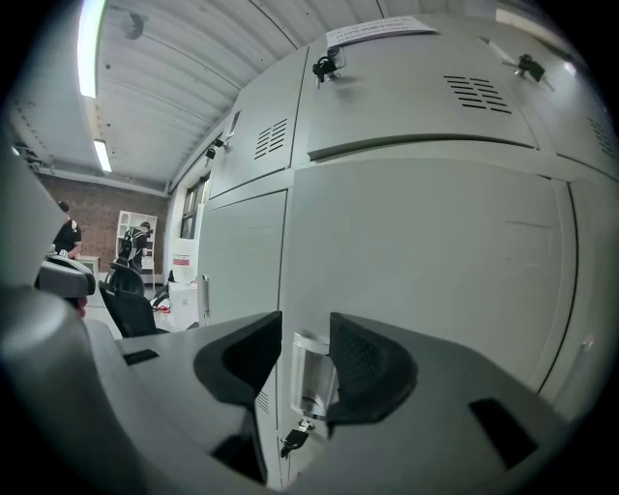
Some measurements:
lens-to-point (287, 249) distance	16.5 centimeters
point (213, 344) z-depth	4.7 centimeters
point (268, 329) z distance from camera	8.0 centimeters
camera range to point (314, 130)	15.1 centimeters
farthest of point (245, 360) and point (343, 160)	point (343, 160)
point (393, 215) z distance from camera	11.8 centimeters
